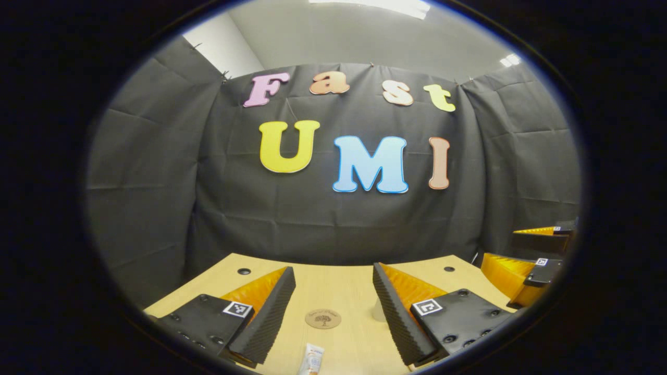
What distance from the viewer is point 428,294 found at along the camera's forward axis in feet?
0.25

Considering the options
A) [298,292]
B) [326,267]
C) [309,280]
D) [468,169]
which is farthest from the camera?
[468,169]

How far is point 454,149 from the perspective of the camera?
0.91 m

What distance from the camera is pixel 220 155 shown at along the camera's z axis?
34.71 inches

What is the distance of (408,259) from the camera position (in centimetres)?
89.9

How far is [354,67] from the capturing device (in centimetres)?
93.2

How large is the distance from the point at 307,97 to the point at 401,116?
0.63 meters

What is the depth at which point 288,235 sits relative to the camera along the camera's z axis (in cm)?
89.1

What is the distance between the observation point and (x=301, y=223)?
897 millimetres

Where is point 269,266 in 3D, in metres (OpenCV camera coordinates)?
(-0.298, 0.393, 0.661)

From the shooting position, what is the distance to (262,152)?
2.947 ft

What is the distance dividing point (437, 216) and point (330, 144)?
0.84 meters

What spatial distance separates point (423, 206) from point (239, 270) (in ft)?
3.46

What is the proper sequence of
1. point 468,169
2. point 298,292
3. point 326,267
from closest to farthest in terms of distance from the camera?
point 298,292 → point 326,267 → point 468,169

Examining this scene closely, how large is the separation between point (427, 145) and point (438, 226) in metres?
0.60

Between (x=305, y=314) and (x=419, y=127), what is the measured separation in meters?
1.23

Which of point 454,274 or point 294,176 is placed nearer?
point 454,274

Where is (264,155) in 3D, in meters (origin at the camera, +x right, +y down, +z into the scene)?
(-0.408, -0.243, 0.899)

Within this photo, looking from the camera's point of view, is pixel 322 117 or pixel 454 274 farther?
pixel 322 117

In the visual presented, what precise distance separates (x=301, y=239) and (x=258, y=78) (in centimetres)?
136.4

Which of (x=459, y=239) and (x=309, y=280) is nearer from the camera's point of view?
(x=309, y=280)

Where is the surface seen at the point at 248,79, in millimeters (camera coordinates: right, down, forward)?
(-676, -1015, 898)

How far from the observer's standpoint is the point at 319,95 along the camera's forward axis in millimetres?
918
